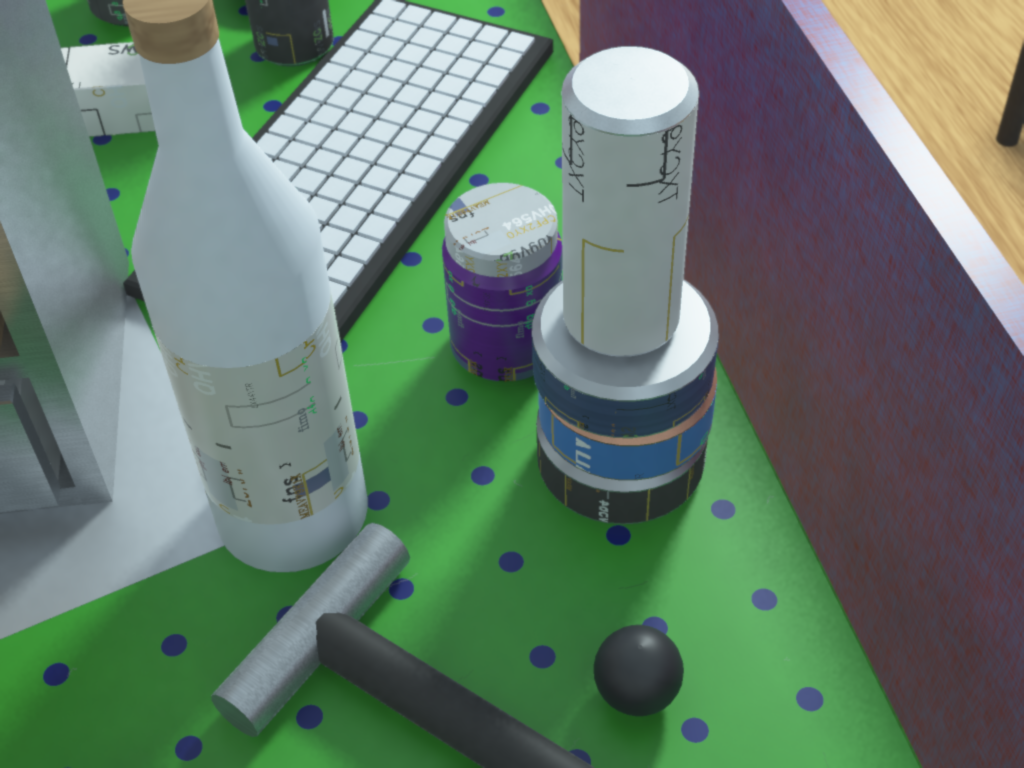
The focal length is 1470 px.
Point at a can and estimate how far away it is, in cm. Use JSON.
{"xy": [626, 197], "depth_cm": 57.9}
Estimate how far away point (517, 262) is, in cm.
71.8
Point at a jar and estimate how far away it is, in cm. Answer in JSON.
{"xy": [498, 276], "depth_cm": 72.3}
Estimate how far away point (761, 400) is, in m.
0.986
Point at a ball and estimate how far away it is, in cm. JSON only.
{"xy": [638, 670], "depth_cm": 62.9}
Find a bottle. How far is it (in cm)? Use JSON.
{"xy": [242, 309], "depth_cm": 57.4}
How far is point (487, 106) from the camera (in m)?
0.917
